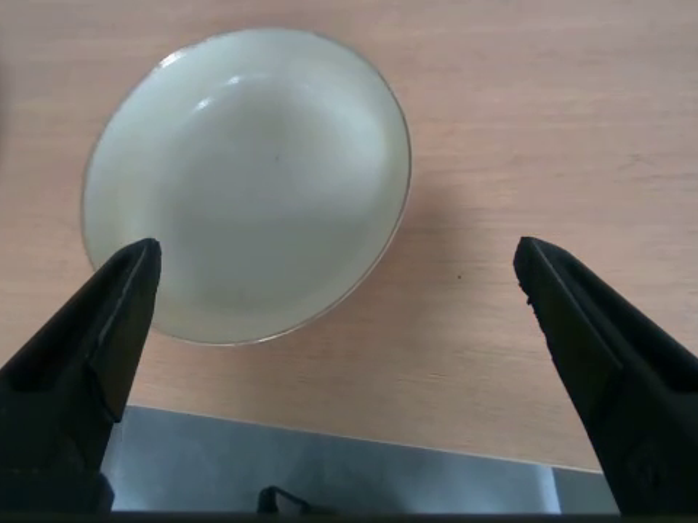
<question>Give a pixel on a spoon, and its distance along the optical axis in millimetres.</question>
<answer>no spoon visible</answer>
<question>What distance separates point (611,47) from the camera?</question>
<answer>219 millimeters</answer>
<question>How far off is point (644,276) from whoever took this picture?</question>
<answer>196 millimeters</answer>
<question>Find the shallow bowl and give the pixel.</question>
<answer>(247,183)</answer>
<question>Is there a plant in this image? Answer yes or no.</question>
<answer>no</answer>
